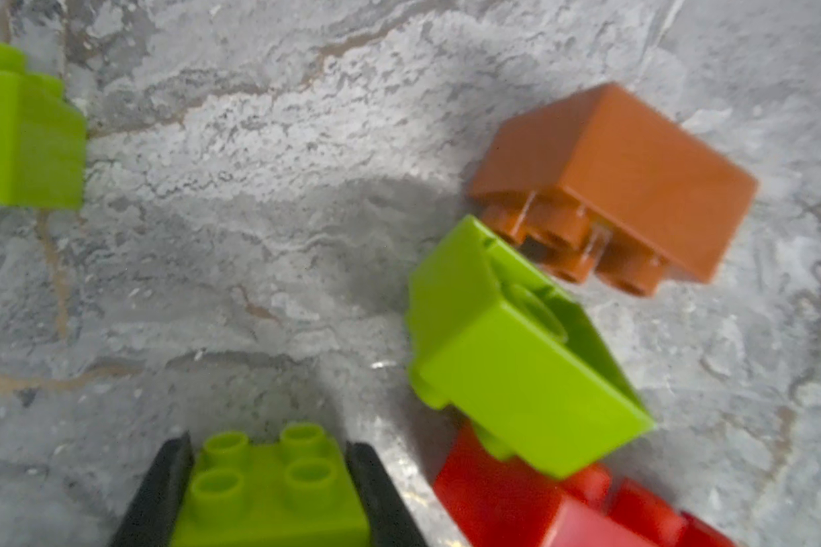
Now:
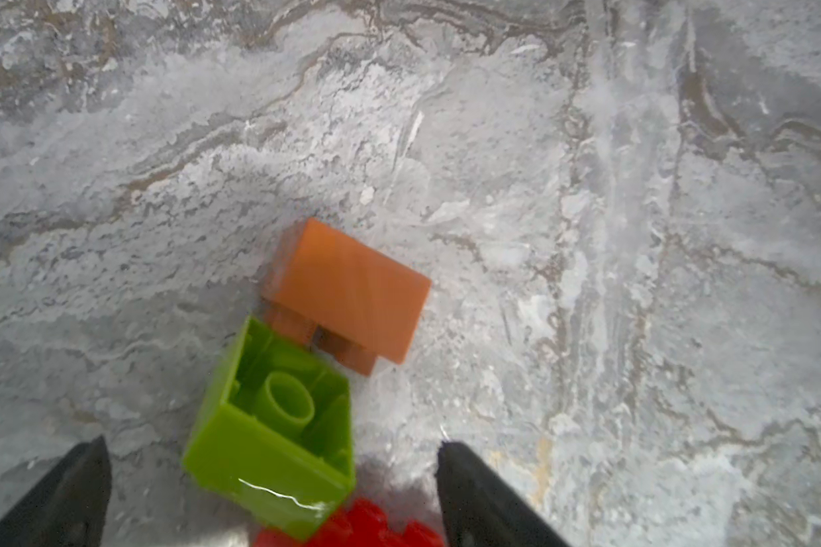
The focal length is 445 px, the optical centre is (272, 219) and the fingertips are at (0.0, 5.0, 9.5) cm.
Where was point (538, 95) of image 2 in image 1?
out of view
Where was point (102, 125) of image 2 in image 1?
out of view
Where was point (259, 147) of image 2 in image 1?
[478, 17]
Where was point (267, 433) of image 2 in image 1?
[550, 343]
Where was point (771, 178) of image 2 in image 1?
out of view
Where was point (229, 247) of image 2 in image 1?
[433, 136]
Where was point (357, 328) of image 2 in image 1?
[655, 230]
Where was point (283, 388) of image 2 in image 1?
[527, 301]
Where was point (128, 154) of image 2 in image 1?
[323, 11]
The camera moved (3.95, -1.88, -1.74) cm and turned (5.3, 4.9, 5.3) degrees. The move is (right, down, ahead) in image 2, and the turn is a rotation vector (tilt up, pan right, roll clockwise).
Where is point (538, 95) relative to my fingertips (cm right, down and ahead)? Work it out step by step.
Match in image 1: out of view, so can't triangulate
Estimated depth ≈ 14.4 cm
Right of the camera ≈ 8.6 cm
Down from the camera ≈ -3.7 cm
Offset = (right, down, depth) − fingertips = (8.6, -3.7, 14.4) − (0.0, 5.0, 9.5) = (8.6, -8.7, 4.9) cm
Between the fingers? no
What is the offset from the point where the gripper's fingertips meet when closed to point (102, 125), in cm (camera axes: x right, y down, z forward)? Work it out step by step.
Match in image 1: out of view, so can't triangulate
Estimated depth ≈ 12.4 cm
Right of the camera ≈ -4.7 cm
Down from the camera ≈ -2.4 cm
Offset = (right, down, depth) − fingertips = (-4.7, -2.4, 12.4) − (0.0, 5.0, 9.5) = (-4.7, -7.4, 2.9) cm
Between the fingers? no
